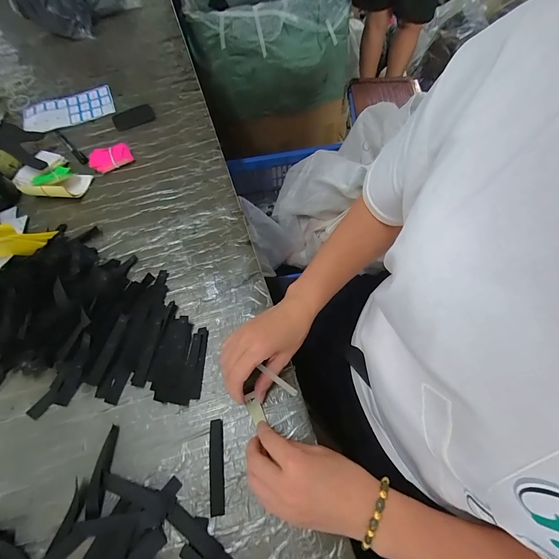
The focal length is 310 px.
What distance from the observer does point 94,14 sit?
889mm

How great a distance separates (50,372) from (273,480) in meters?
0.325

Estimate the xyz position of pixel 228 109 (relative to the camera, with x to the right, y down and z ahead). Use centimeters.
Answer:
(-24.8, -81.6, 149.2)

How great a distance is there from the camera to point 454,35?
60.22 inches

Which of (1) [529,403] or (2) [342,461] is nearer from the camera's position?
(1) [529,403]

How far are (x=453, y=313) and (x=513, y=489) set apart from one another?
0.100 m

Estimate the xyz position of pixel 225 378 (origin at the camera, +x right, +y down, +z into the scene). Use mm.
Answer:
(-60, 109, 340)

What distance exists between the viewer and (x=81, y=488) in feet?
1.122

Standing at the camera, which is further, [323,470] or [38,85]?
[38,85]

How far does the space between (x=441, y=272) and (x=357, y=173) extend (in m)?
0.533

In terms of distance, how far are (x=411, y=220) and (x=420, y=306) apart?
71 mm

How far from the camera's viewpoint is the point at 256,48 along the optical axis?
1.275 meters

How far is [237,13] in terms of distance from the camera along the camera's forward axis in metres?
1.203

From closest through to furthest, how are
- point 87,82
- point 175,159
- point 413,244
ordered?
point 413,244, point 175,159, point 87,82

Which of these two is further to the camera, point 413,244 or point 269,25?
point 269,25

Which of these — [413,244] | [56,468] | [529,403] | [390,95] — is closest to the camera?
[529,403]

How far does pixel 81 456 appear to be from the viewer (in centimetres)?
35.9

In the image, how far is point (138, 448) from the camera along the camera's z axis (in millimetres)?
361

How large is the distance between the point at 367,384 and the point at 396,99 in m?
1.054

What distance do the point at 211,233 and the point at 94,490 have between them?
0.365m

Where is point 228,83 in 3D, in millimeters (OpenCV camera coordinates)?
(-221, -843, 1331)

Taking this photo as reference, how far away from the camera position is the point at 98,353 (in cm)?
39.9

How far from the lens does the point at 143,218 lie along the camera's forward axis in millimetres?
537
